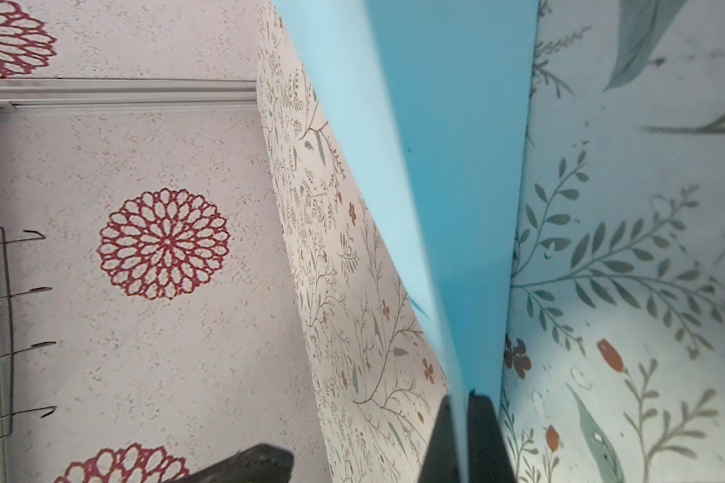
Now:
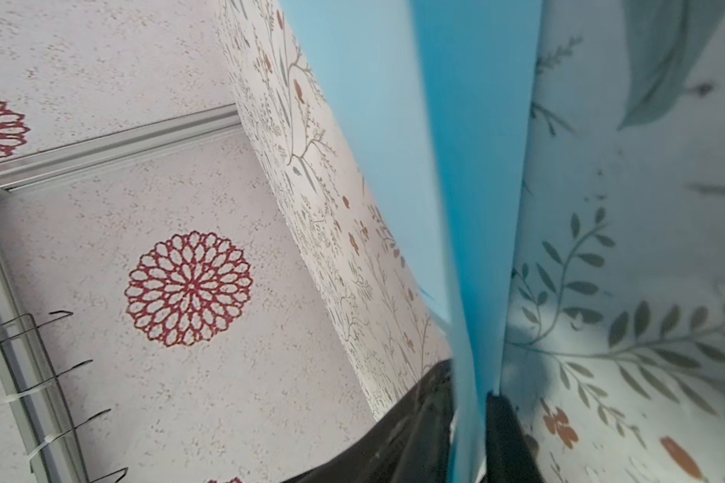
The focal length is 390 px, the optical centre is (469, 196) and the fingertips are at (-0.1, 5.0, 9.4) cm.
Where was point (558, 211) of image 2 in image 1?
[552, 157]
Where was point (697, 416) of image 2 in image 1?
[627, 312]
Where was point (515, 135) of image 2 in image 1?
[517, 108]
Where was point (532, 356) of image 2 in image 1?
[509, 293]
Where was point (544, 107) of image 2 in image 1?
[556, 76]
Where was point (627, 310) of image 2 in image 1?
[589, 232]
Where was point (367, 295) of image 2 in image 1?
[351, 267]
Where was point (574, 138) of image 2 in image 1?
[573, 98]
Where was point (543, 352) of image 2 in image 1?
[516, 287]
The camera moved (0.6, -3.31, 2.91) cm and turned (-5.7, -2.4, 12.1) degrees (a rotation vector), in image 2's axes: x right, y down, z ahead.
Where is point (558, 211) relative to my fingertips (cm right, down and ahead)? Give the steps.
In image 1: (552, 157)
Lens distortion: small
With the camera's turn undone = (552, 157) rotated by (5.7, 2.4, -12.1) degrees = (556, 98)
Disparity in y = 98 − 211 = -113 px
Pixels from centre = 98 − 196 = -98 px
Depth = (focal length × move down − pixels from centre × move ahead) ÷ disparity = (390 × (-3.31) − (-98) × 2.91) ÷ (-113) = (-1290.9 − (-285.18)) ÷ (-113) = -1005.72 ÷ (-113) = 8.9 cm
Right of the camera = (x − centre x) × depth ÷ focal length = (558 − 469) × 8.9 ÷ 390 = 2.0 cm
Down from the camera = (y − centre y) × depth ÷ focal length = (211 − 196) × 8.9 ÷ 390 = 0.3 cm
Offset = (right, down, depth) − fingertips = (2.0, 0.3, 8.9) − (-0.1, 5.0, 9.4) = (2.1, -4.7, -0.5) cm
Would closing now pinch that exact spot? no
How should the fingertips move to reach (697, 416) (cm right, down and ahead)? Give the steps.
In image 1: (627, 312)
Lens distortion: small
With the camera's turn undone = (627, 312) rotated by (5.7, 2.4, -12.1) degrees = (660, 236)
Disparity in y = 236 − 416 = -180 px
Pixels from centre = 236 − 196 = 40 px
Depth = (focal length × move down − pixels from centre × move ahead) ÷ disparity = (390 × (-3.31) − 40 × 2.91) ÷ (-180) = (-1290.9 − 116.4) ÷ (-180) = -1407.3 ÷ (-180) = 7.8 cm
Right of the camera ≈ 4.6 cm
Down from the camera ≈ 4.2 cm
Offset = (right, down, depth) − fingertips = (4.6, 4.2, 7.8) − (-0.1, 5.0, 9.4) = (4.7, -0.8, -1.6) cm
Would closing now pinch that exact spot? maybe
